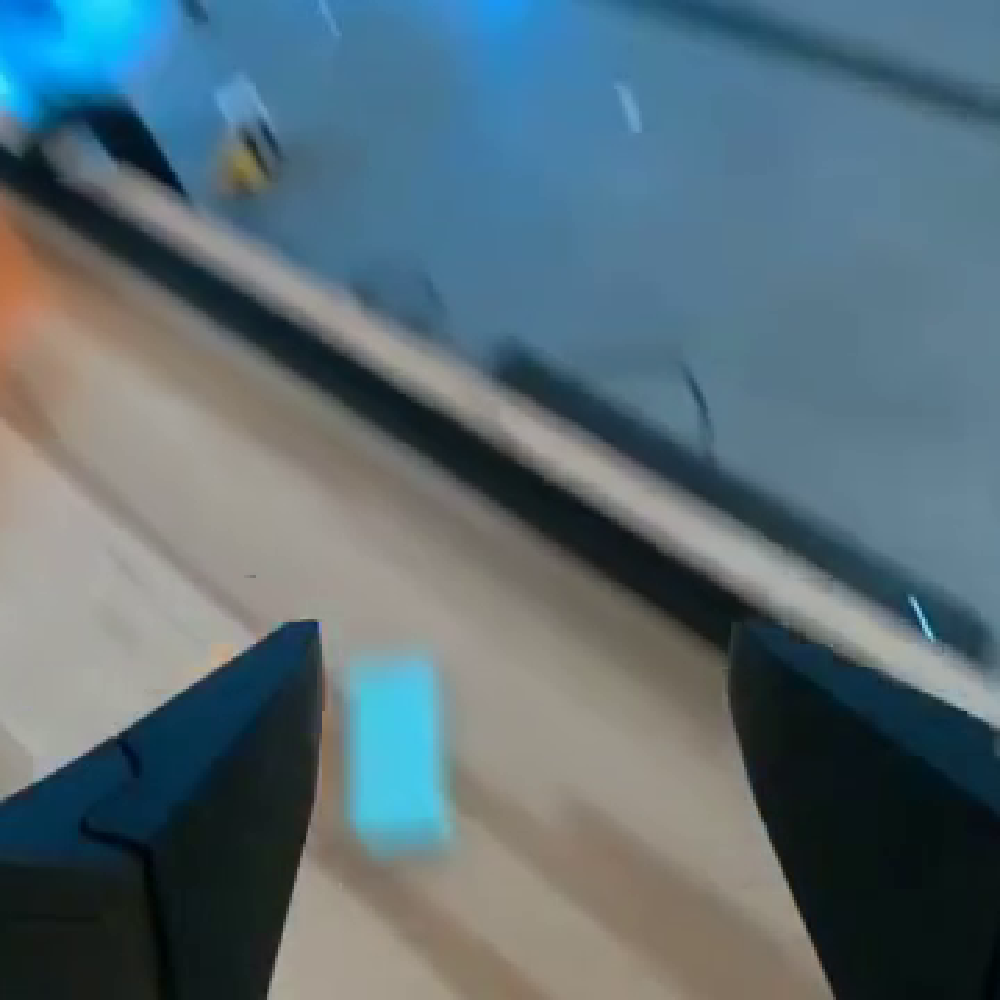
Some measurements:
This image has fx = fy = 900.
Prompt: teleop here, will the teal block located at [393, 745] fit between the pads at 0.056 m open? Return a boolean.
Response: True

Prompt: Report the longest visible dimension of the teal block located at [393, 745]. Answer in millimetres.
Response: 69 mm.

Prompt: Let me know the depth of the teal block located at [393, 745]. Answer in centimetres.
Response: 30.8 cm.

